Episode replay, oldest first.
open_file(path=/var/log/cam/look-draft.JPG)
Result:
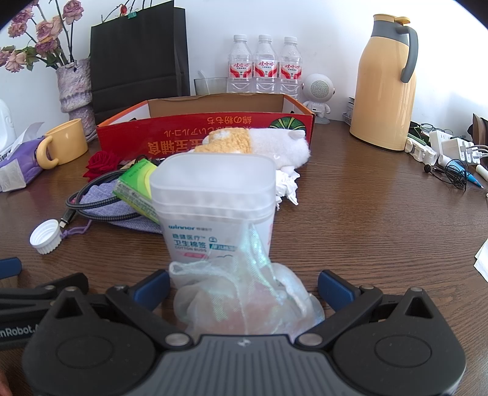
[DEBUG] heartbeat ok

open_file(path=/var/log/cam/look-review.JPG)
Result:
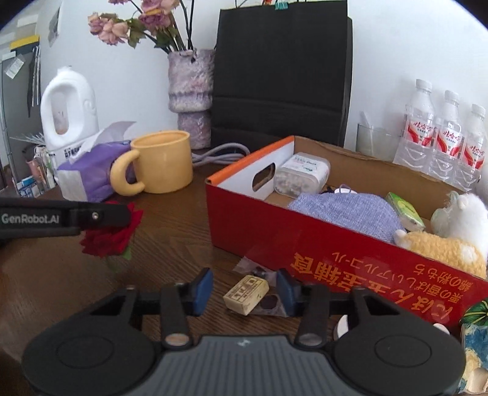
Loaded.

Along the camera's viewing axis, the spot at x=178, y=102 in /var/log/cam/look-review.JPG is 440 mm out.
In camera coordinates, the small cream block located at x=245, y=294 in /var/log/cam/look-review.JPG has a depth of 165 mm.
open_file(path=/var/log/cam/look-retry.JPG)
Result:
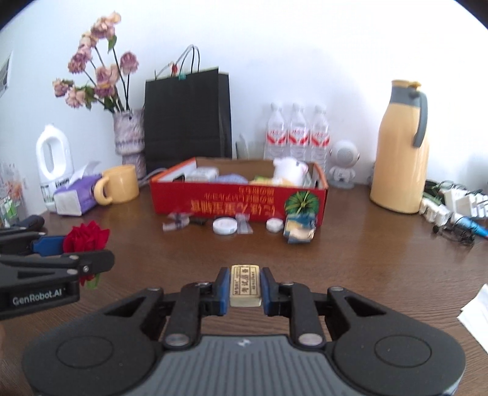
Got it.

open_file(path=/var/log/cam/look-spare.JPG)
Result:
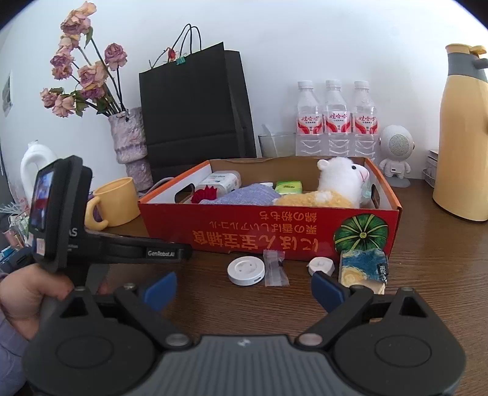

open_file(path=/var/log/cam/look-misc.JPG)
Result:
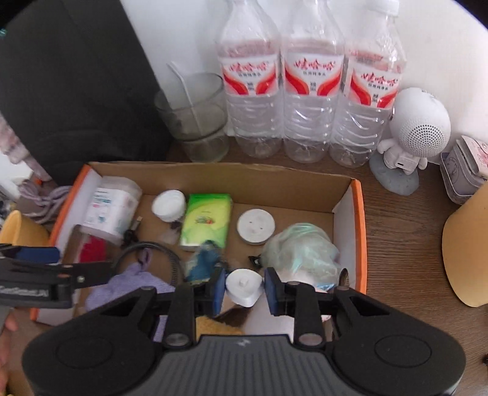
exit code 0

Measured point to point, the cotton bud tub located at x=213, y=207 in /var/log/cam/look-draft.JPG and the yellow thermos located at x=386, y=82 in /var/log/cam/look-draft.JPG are 459 mm apart.
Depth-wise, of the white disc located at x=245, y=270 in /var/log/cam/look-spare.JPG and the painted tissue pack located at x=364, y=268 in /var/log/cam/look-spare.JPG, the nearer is the painted tissue pack.
